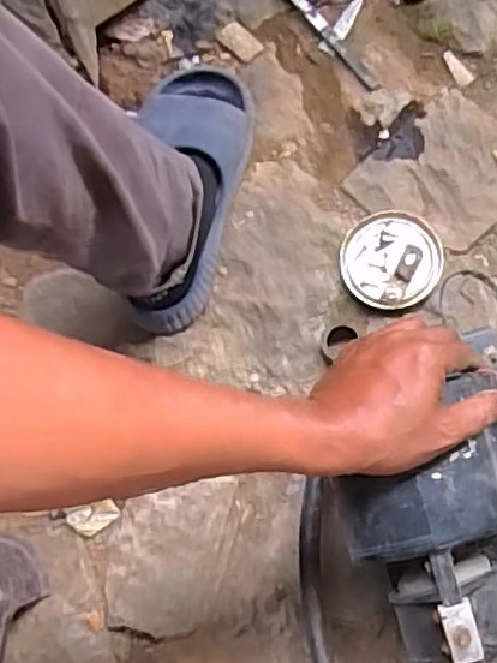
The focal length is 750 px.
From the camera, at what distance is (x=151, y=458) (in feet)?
1.236

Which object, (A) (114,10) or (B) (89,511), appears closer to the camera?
(B) (89,511)

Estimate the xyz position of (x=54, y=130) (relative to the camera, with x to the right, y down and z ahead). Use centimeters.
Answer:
(-11.3, -11.8, 47.9)

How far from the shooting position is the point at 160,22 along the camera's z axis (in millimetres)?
877

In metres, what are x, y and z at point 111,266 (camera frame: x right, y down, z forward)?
(-0.111, -0.053, 0.655)

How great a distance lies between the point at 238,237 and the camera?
80.9 cm

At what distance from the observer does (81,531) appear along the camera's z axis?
0.749 m

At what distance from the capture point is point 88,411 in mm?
355

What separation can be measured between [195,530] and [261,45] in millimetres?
533

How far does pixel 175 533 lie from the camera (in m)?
0.743

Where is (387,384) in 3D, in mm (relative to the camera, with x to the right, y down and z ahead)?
(83, 32, 441)

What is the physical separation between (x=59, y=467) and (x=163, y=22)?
66.6 centimetres

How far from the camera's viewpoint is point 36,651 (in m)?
0.721

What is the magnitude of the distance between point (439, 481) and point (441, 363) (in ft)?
0.248

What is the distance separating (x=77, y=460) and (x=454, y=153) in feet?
1.971

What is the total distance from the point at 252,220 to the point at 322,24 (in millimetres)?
248

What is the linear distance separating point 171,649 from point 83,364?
1.540 feet

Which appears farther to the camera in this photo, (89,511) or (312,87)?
(312,87)

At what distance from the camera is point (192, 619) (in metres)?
0.724

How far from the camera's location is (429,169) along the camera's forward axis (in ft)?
2.644
